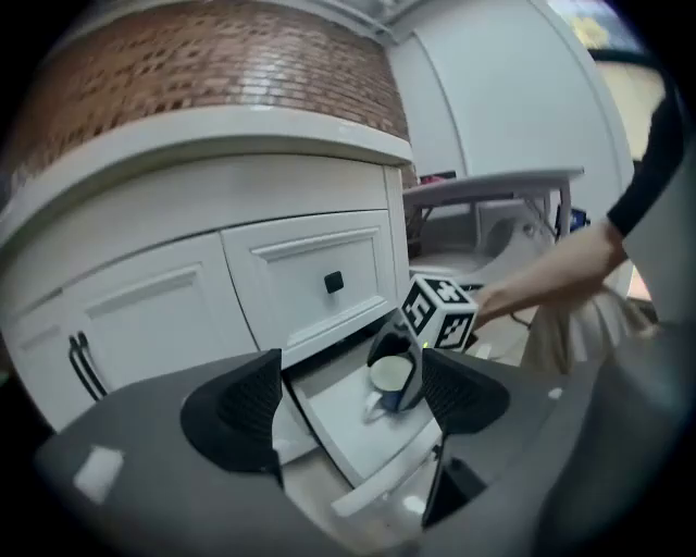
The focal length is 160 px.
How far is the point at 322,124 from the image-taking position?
17.9 centimetres

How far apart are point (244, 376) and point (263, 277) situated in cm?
17.5

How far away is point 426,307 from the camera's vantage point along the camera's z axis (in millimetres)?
134

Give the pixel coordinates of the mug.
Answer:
[389,375]

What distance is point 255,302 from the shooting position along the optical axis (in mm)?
200

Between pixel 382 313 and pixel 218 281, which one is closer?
pixel 218 281

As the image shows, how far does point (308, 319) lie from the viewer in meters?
0.253

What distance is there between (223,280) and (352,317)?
0.703 feet

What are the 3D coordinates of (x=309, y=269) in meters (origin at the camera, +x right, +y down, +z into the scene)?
(-0.059, -0.011, 0.242)

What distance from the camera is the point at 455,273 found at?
51.2 centimetres

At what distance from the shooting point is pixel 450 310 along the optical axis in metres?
0.119

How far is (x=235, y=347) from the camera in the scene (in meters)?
0.189

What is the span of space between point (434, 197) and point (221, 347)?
2.744 feet

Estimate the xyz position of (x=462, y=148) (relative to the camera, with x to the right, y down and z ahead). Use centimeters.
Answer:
(86.6, -97.5, 90.7)

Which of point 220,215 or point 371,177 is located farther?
point 371,177

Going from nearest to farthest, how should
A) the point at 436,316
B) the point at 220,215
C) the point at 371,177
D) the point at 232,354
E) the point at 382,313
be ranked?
1. the point at 436,316
2. the point at 220,215
3. the point at 232,354
4. the point at 371,177
5. the point at 382,313

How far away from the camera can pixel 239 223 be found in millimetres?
177

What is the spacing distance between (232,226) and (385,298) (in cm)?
30.2
